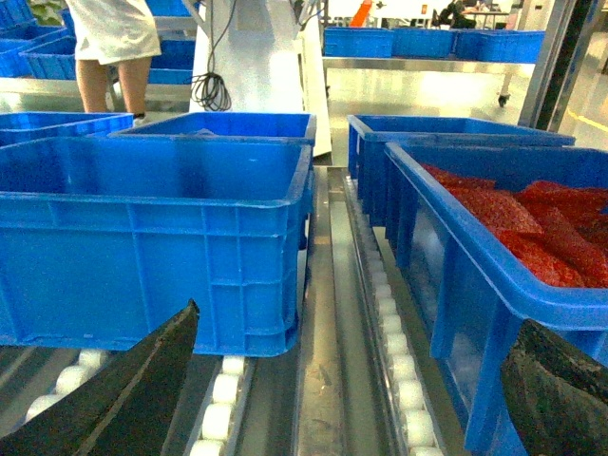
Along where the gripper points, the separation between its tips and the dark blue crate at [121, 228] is 208 mm.
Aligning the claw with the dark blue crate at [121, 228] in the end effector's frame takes 176 mm left and 90 mm down.
